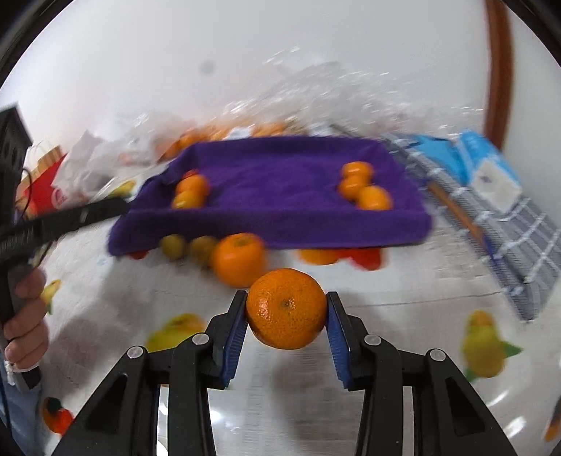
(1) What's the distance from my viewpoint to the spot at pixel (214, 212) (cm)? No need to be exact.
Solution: Looks like 20 cm.
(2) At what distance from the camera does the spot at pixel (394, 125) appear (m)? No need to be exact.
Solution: It's 0.38 m away.
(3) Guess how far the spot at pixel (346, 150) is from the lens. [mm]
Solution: The depth is 329 mm.
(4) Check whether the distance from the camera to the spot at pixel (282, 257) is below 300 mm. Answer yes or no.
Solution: yes
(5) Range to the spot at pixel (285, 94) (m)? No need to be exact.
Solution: 0.42 m, roughly.
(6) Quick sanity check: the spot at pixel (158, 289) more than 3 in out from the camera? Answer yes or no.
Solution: yes
